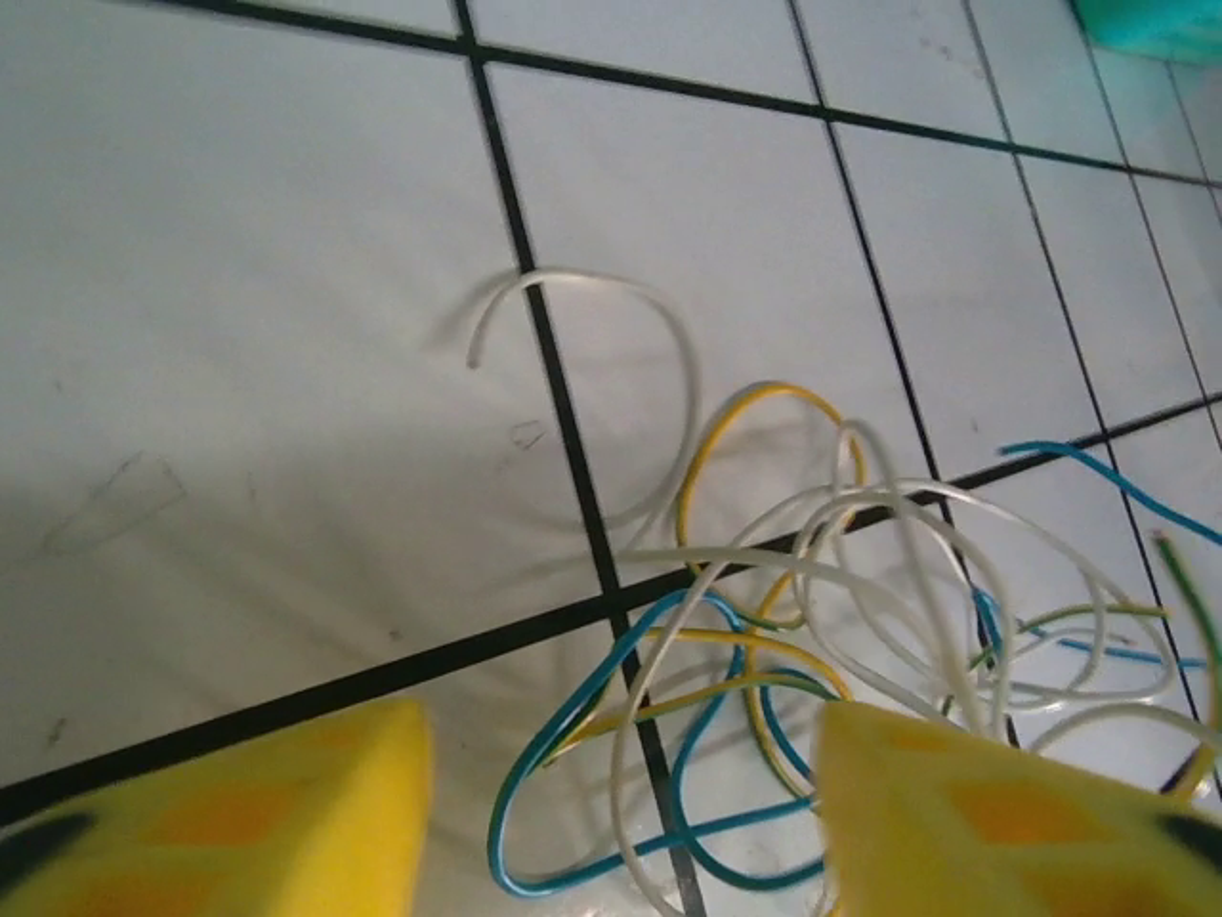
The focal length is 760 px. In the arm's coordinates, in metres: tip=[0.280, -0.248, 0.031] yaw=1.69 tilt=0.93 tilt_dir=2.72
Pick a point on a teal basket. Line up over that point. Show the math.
Teal basket: pixel (1169, 29)
Where the gripper would land: (533, 730)
Error right in the picture ≈ 0.262 m
Error up in the picture ≈ 0.262 m
Picture right, in the arm's axes = (cos(yaw), sin(yaw)) = (cos(1.69), sin(1.69)) = (-0.119, 0.993)
Picture up, in the arm's axes = (-sin(yaw), cos(yaw)) = (-0.993, -0.119)
Move = error right × picture right + error up × picture up = 0.262 × (-0.119, 0.993) + 0.262 × (-0.993, -0.119) = (-0.291, 0.229) m
Target = tip + move = (0.280, -0.248) + (-0.291, 0.229) = (-0.011, -0.019) m
Length of the move = √((-0.291)² + 0.229²) = 0.370 m
Lined up before the move (within 0.02 m)? 0.370 ≥ 0.02, so no
